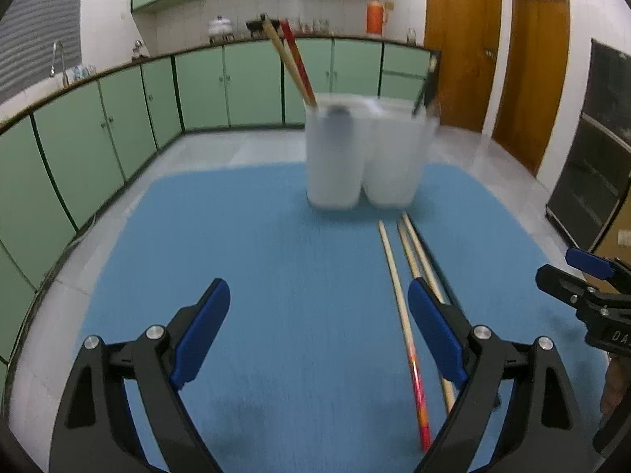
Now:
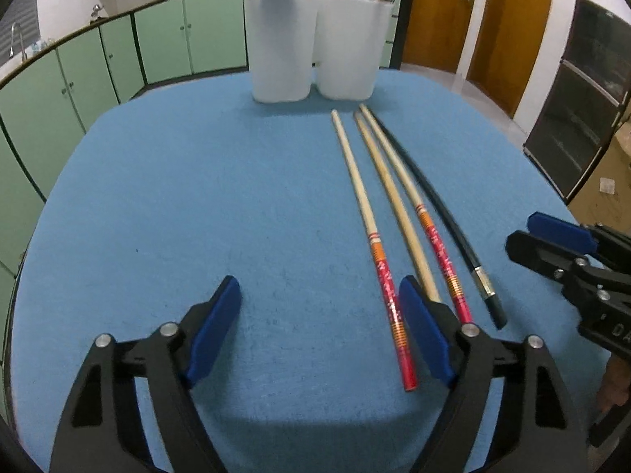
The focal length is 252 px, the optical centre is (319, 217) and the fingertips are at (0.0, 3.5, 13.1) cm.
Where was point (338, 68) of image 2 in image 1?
[385, 180]
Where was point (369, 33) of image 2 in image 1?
[414, 152]
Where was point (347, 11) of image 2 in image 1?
[396, 131]
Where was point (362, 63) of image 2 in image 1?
[407, 177]
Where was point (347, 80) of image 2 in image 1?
[392, 192]
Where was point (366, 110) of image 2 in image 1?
[408, 220]
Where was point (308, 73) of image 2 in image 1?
[359, 184]
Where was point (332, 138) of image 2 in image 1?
[380, 255]
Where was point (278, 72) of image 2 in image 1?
[333, 183]
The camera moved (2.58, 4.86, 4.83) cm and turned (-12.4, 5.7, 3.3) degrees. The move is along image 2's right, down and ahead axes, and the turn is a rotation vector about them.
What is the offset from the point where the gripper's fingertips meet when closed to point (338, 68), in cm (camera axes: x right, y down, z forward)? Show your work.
In image 1: (385, 180)
Lens distortion: too large to triangulate
Estimated depth ≈ 23.3 cm
Right of the camera ≈ 2.0 cm
Down from the camera ≈ -15.7 cm
Offset = (right, down, depth) − fingertips = (2.0, -15.7, 23.3) − (0.0, 3.5, 13.1) = (2.0, -19.2, 10.2) cm
Would closing now pinch that exact spot? no
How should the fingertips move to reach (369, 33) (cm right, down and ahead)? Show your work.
In image 1: (414, 152)
Lens distortion: too large to triangulate
Estimated depth ≈ 20.0 cm
Right of the camera ≈ 4.9 cm
Down from the camera ≈ -18.4 cm
Offset = (right, down, depth) − fingertips = (4.9, -18.4, 20.0) − (0.0, 3.5, 13.1) = (4.9, -21.9, 6.9) cm
Would closing now pinch that exact spot? no
